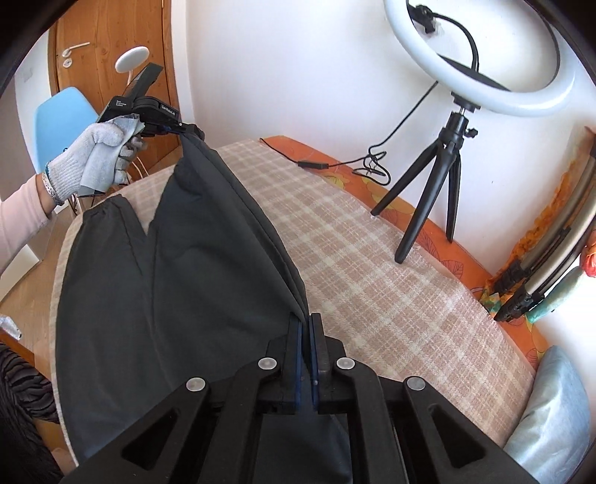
Query: The dark pants at pixel [193, 283] is how far from the camera?
(A) 23.9 cm
(B) 11.6 cm
Result: A
Query: Given the surface at [315, 257] and the surface at [450, 394], return the one farther from the camera.
(A) the surface at [450, 394]
(B) the surface at [315, 257]
Result: B
Query: Would you say the plaid blanket at pixel [373, 283] lies more than 40 cm from where the camera is?
(A) No
(B) Yes
Result: A
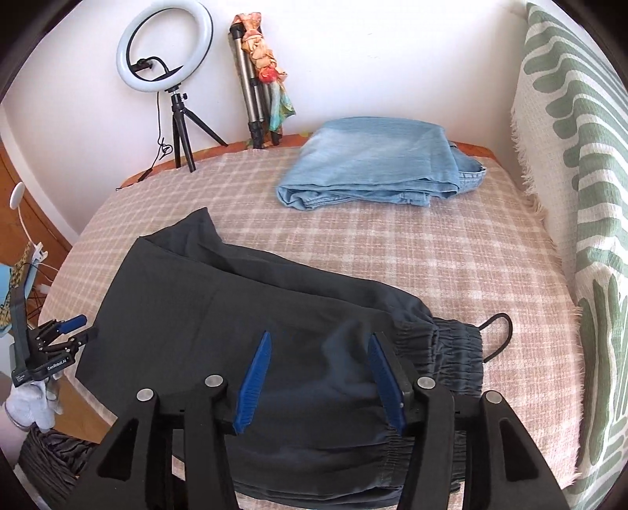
Query: The surface at [216, 395] is how far from the camera?
(A) 9.7 cm
(B) 6.7 cm
(C) 14.2 cm
Result: B
Query: Given the surface at [209, 385] and the elastic waistband at pixel [455, 353], return the one farther from the camera.
(A) the surface at [209, 385]
(B) the elastic waistband at pixel [455, 353]
Result: B
Query: Would you say the surface at [348, 107] lies more than 30 cm from where the camera is?
(A) No
(B) Yes
Result: B
